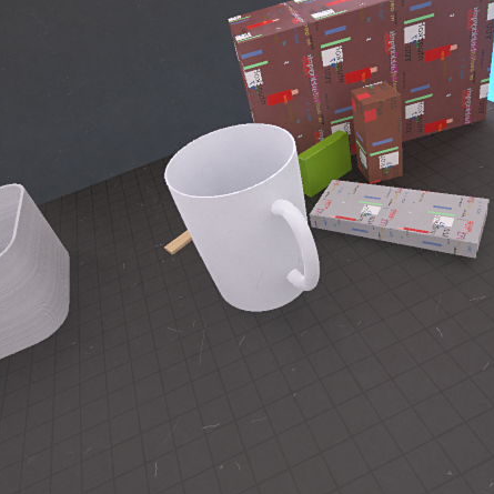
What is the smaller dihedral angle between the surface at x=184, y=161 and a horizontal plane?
89 deg.
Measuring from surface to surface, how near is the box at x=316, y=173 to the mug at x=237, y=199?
62mm.
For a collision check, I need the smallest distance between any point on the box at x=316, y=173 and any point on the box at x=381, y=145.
7mm.
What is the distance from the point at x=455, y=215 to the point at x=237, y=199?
188mm.
